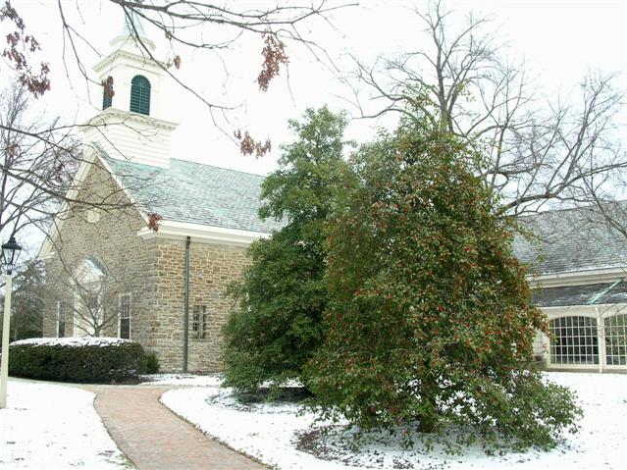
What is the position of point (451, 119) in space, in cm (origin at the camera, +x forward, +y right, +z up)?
(1936, 421, 352)

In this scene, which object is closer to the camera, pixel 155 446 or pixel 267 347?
pixel 155 446

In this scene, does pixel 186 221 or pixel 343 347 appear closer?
pixel 343 347

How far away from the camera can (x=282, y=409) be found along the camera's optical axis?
473 inches

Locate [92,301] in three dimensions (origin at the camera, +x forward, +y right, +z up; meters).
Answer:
(20.04, -6.95, -2.10)

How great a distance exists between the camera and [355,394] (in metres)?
7.97

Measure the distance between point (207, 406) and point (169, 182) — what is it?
13.8m

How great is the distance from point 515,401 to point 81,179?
21.0 meters

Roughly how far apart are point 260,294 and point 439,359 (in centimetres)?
651

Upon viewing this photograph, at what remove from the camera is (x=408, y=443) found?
794 centimetres

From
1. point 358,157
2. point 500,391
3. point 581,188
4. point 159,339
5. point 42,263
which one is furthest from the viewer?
point 42,263

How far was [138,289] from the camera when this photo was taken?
70.1 feet

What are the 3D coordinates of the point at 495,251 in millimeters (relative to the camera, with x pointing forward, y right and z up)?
(8268, 2357, -217)

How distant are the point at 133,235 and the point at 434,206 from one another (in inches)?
612

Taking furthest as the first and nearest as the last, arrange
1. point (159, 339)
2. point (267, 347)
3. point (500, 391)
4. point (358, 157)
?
1. point (159, 339)
2. point (267, 347)
3. point (358, 157)
4. point (500, 391)

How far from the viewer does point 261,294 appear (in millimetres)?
13437

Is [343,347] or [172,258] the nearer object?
[343,347]

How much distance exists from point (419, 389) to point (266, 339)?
225 inches

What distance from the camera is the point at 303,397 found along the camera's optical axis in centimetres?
1327

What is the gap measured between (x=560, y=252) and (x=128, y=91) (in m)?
18.3

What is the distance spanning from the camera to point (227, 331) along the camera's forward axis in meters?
13.6

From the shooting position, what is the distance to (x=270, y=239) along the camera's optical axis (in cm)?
1403

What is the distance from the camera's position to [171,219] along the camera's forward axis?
21.1 metres
